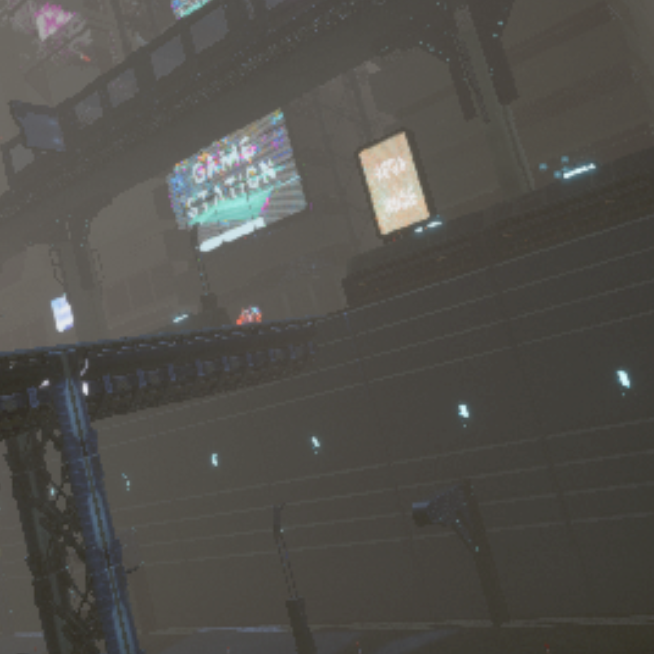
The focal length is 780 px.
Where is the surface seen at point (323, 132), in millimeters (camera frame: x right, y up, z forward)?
(-408, 11067, 43920)

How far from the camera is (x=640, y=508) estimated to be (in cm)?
2598

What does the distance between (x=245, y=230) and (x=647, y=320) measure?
26.3 m

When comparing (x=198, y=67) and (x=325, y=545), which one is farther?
(x=198, y=67)

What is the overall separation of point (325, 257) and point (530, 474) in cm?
2114

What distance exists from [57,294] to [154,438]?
101ft

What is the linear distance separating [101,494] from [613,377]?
53.7 ft

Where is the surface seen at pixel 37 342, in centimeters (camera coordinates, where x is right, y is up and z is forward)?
(-2528, -128, 6538)

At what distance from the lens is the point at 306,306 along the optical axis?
44789mm

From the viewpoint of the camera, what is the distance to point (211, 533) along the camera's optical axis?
117ft

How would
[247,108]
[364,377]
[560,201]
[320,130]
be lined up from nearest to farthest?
[560,201], [364,377], [247,108], [320,130]

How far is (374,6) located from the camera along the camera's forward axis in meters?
30.7

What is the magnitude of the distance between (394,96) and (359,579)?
2395cm

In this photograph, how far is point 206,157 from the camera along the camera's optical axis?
156ft

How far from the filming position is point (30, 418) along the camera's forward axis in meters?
20.0

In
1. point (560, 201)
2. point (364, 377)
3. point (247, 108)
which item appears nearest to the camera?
point (560, 201)

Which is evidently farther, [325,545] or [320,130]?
[320,130]

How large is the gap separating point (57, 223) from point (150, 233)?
13700 millimetres

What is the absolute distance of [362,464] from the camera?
31.7 m

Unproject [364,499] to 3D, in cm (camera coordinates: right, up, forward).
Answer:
(129, -663, 3123)

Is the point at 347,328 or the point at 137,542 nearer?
the point at 347,328

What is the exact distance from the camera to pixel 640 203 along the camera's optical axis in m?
25.8

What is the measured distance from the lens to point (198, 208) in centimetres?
4815
